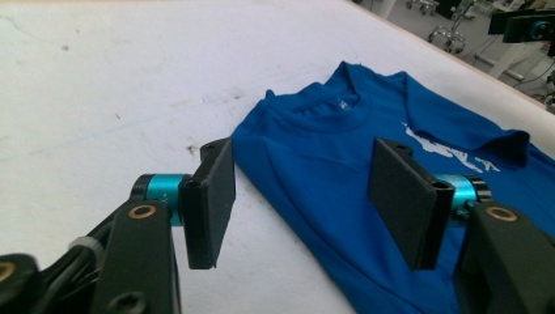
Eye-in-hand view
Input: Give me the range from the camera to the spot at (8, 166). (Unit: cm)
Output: 15.3
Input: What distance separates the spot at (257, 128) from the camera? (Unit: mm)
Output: 221
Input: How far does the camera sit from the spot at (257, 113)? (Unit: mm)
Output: 227
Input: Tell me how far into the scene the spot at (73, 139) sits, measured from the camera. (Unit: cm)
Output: 17.6
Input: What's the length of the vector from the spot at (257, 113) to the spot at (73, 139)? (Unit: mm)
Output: 124
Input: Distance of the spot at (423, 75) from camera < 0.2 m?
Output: No.
